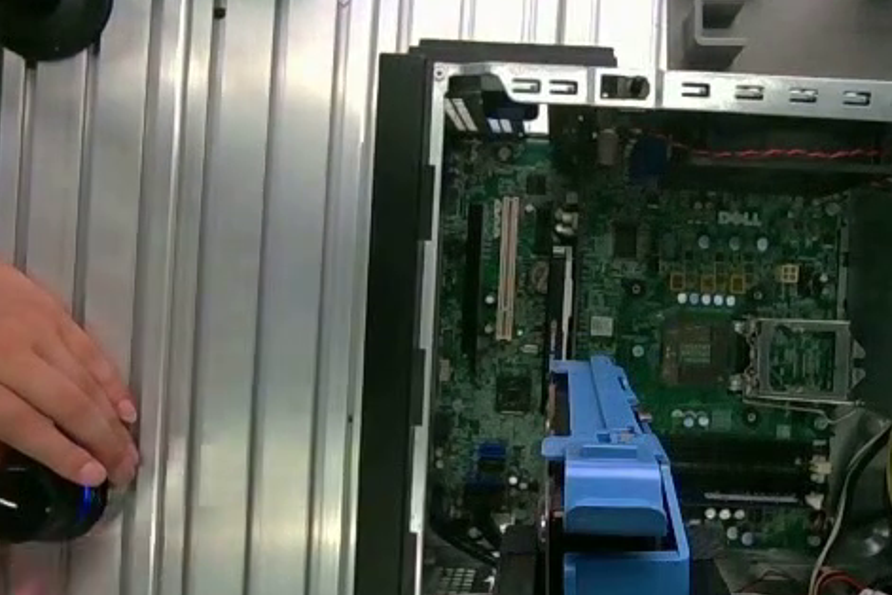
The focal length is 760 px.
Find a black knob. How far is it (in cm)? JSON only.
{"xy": [31, 508], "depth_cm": 42.4}
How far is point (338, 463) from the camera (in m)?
0.479
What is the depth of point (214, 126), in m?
0.484
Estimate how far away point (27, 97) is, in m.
0.485
